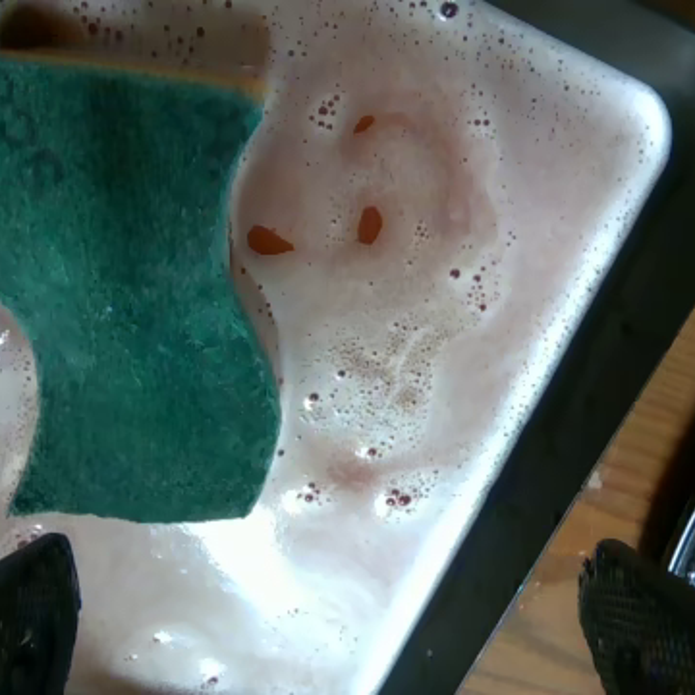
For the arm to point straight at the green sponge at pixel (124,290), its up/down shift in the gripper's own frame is 2.1 cm up.
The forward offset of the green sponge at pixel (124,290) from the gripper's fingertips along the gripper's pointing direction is 6.5 cm.
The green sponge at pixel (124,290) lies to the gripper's left.
